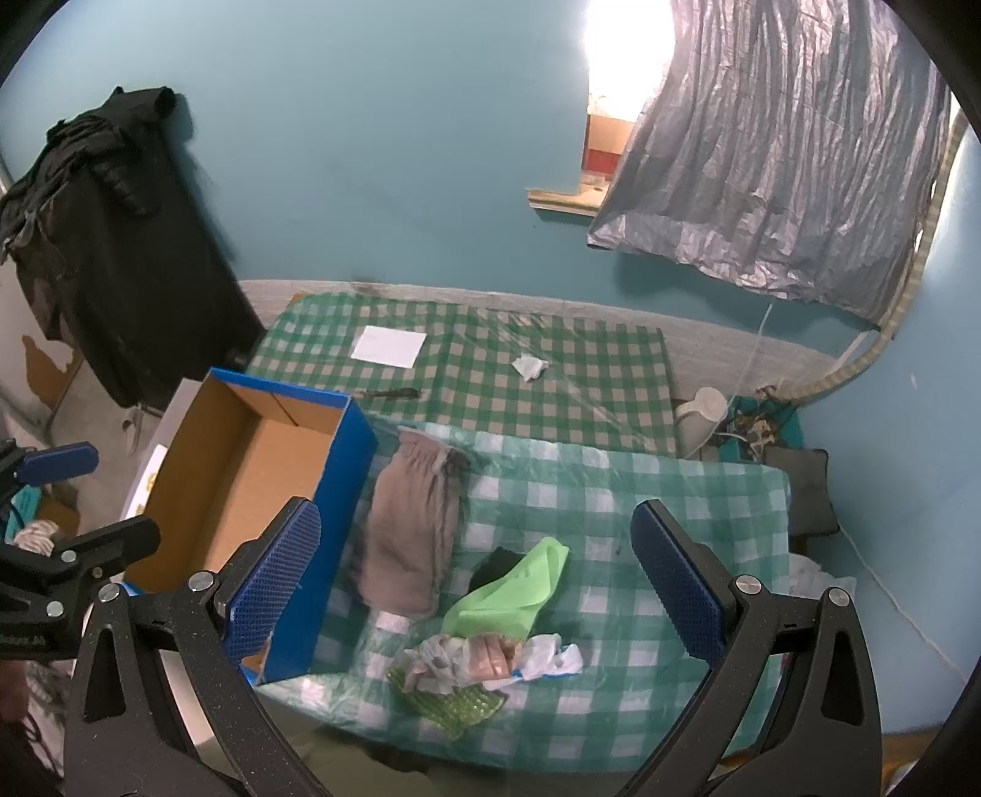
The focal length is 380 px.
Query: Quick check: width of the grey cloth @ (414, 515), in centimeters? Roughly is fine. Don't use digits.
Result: Nine centimetres
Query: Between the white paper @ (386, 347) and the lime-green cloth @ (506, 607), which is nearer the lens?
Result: The lime-green cloth
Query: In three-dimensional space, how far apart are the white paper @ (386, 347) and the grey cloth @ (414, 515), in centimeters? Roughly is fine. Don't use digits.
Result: Seventy centimetres
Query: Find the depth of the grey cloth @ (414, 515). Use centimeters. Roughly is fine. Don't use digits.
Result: Thirty-eight centimetres
